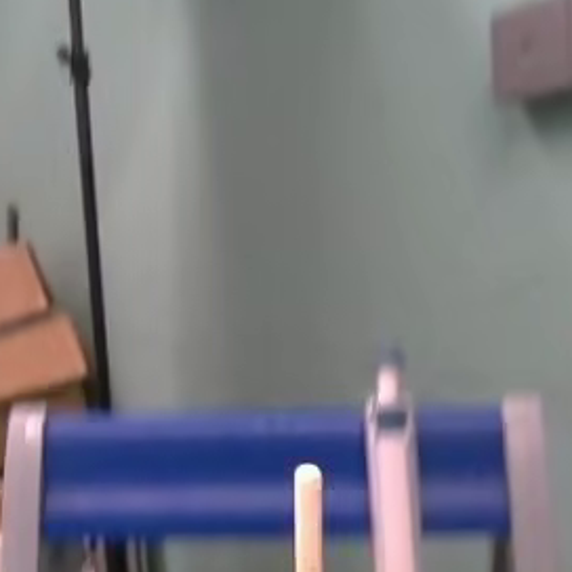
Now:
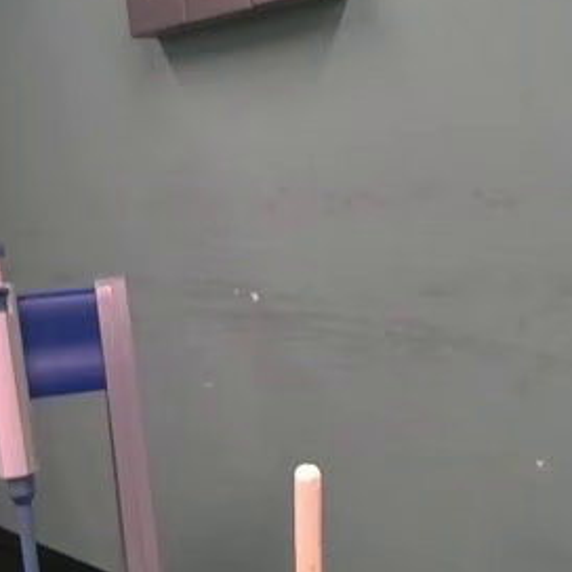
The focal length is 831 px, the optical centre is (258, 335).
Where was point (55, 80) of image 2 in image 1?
[395, 148]
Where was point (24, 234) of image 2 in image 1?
[343, 307]
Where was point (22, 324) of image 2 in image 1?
[418, 451]
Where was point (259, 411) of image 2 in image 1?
out of view
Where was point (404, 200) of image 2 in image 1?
out of view
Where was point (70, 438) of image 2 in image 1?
hidden
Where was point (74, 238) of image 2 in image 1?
[400, 316]
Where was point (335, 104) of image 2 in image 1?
out of view
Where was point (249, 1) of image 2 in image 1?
out of view
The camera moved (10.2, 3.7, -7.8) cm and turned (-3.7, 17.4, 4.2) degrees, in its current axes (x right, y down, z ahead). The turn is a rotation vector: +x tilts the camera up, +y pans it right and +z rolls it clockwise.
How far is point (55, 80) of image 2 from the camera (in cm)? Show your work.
In image 1: (395, 148)
Lens distortion: small
Without the rotation = (395, 148) rotated by (3.7, -17.4, -4.2) degrees = (125, 90)
Disparity in x = 125 − 55 = 70 px
Pixels from centre = 125 − 258 = -133 px
Depth = (focal length × move right − pixels from centre × move ahead) ÷ disparity = (831 × 10.2 − (-133) × (-7.8)) ÷ 70 = (8476.2 − 1037.4) ÷ 70 = 7438.8 ÷ 70 = 106.3 cm
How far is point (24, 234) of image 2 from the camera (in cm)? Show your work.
In image 1: (343, 307)
Lens distortion: small
Without the rotation = (343, 307) rotated by (3.7, -17.4, -4.2) degrees = (84, 255)
Disparity in x = 84 − 24 = 60 px
Pixels from centre = 84 − 258 = -174 px
Depth = (focal length × move right − pixels from centre × move ahead) ÷ disparity = (831 × 10.2 − (-174) × (-7.8)) ÷ 60 = (8476.2 − 1357.2) ÷ 60 = 7119 ÷ 60 = 118.7 cm
